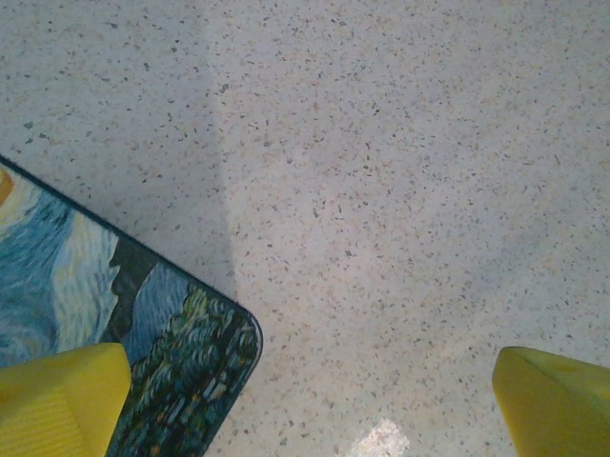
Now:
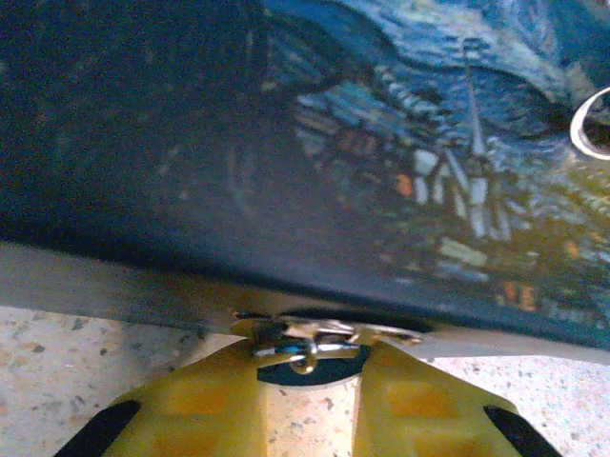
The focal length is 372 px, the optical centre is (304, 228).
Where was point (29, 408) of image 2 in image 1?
out of view
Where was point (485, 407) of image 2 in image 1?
on the gripper
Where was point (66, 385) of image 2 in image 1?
out of view
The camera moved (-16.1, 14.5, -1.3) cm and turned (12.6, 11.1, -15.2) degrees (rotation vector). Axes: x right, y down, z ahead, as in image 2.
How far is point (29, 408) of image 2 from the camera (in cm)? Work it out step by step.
Same point in image 1: out of view, so can't triangulate
Depth ≈ 7.8 cm
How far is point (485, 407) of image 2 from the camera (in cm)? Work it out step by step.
Same point in image 1: it moves with the camera, so can't triangulate
Depth ≈ 6.1 cm
